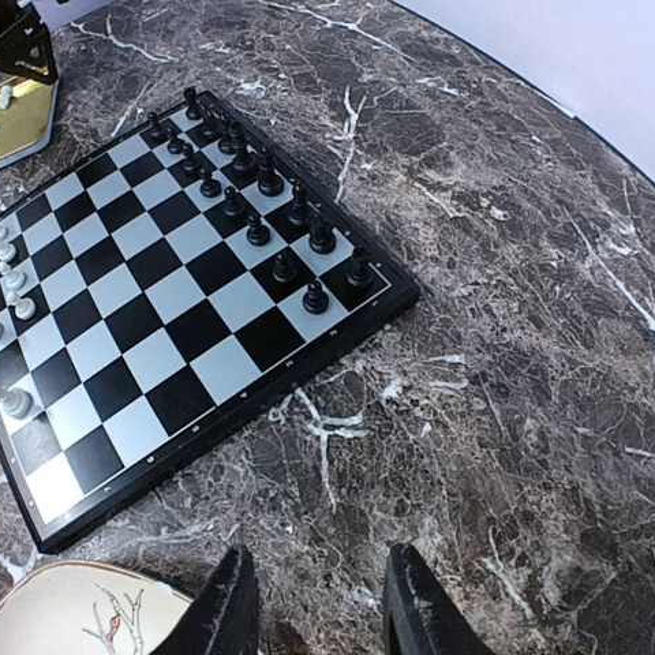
Input: which way to nudge the arm for the white pawn located at (14, 401), left or right
A) right
B) left
Output: B) left
Input: Along the gripper's forward direction, how far do the fingertips have left to the white pawn located at (14, 401)?
A) 142 millimetres
B) 254 millimetres
Output: A) 142 millimetres
Input: How far does the hand have to reach forward to get level with the black-and-grey chequered board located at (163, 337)?
A) 327 millimetres
B) 579 millimetres
C) 185 millimetres
D) 1025 millimetres
Output: C) 185 millimetres
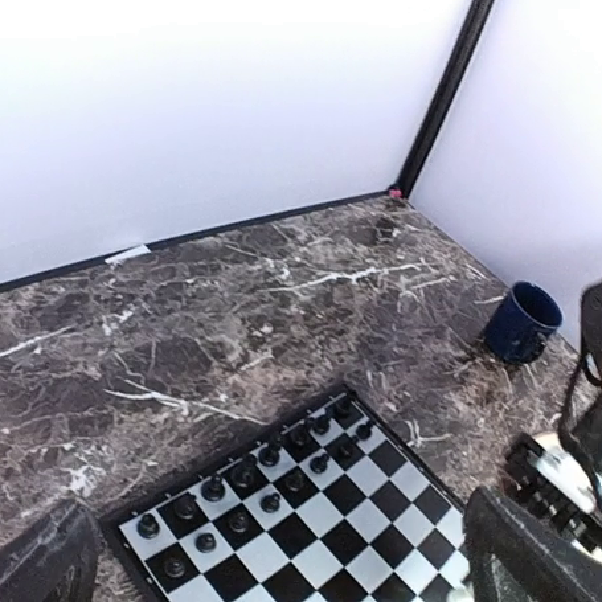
Input: which way to nudge the arm for the board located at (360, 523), left or right
A) left
B) right
Output: B) right
Input: Along the gripper's forward direction, how far do the fingertips have left to the black chessmen located at (148, 528)?
A) 78 millimetres
B) 136 millimetres
Output: B) 136 millimetres
Input: How far does the hand have to reach forward to get level with the board?
A) 175 millimetres
B) 92 millimetres
Output: A) 175 millimetres
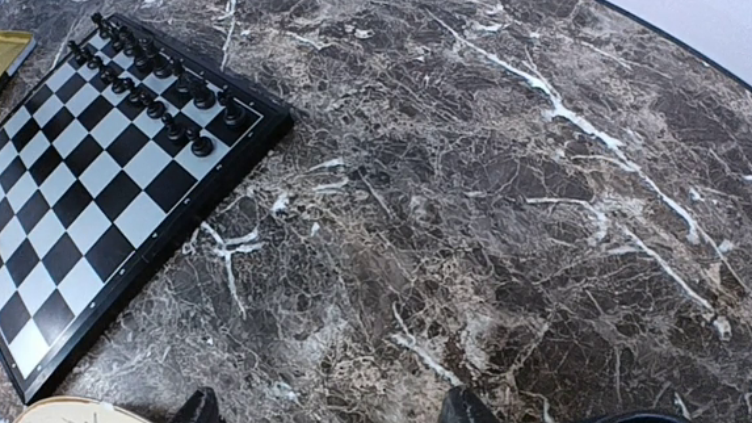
Input: which way to nudge the arm for the board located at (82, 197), left or right
A) left
B) right
Output: A) left
Input: Along the gripper's forward direction, how far do the fingertips have left to the board?
A) 144 millimetres
B) 211 millimetres
C) 457 millimetres
D) 311 millimetres
Output: B) 211 millimetres
